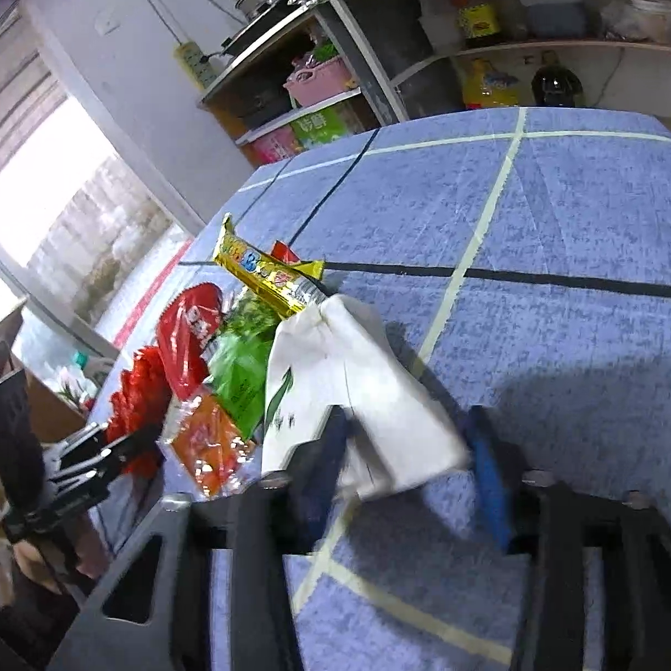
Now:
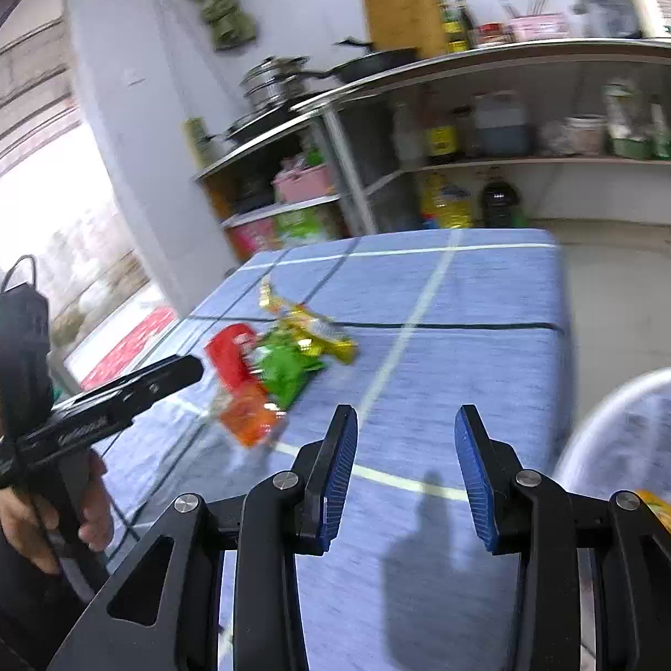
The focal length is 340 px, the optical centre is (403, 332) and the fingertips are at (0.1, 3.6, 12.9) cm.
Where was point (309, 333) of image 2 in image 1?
[286, 301]
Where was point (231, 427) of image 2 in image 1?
[189, 461]
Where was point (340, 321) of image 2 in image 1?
[341, 261]
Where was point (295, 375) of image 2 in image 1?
[258, 386]
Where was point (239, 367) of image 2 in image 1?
[191, 363]
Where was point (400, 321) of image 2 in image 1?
[442, 262]
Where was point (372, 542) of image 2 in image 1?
out of view
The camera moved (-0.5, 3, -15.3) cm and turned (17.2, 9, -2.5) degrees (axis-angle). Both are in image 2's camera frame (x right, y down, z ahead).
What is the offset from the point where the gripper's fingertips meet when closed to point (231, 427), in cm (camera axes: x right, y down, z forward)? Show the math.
In image 1: (189, 461)
Lens distortion: too large to triangulate
Depth by eye ≈ 26.1 cm
Right of the camera ≈ -14.9 cm
Down from the camera ≈ 8.3 cm
Offset = (right, down, depth) - fingertips = (-14.9, 8.3, 26.1) - (0.1, 3.6, 12.9) = (-15.0, 4.7, 13.2) cm
Would the fingertips close on that exact spot? no
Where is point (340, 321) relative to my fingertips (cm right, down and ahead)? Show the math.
In image 1: (341, 261)
Lens distortion: small
Without the rotation = (341, 261) rotated by (-17.2, -9, 2.5) degrees = (286, 360)
Parallax in x = 286 - 340 = -54 px
Pixels from centre = 286 - 403 = -117 px
Depth = (focal length × move right - pixels from centre × move ahead) / parallax = (340 × (-0.5) - (-117) × (-15.3)) / (-54) = (-170 - 1790.1) / (-54) = -1960.1 / (-54) = 36.3 cm
Right of the camera = (x - centre x) × depth / focal length = (340 - 403) × 36.3 / 340 = -6.7 cm
Down from the camera = (y - centre y) × depth / focal length = (321 - 332) × 36.3 / 340 = -1.2 cm
Offset = (right, down, depth) - fingertips = (-6.7, -1.2, 36.3) - (0.1, 3.6, 12.9) = (-6.8, -4.8, 23.4) cm
Would the fingertips close on that exact spot? no
